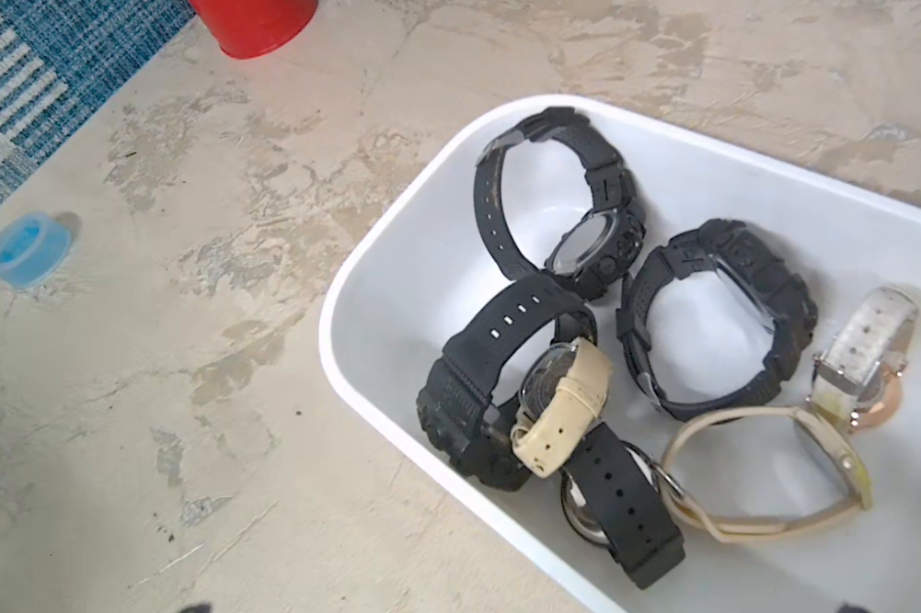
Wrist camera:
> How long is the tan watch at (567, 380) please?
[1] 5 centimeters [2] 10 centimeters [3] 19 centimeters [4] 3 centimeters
[1] 5 centimeters
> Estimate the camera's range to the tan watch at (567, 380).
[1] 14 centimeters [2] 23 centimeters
[2] 23 centimeters
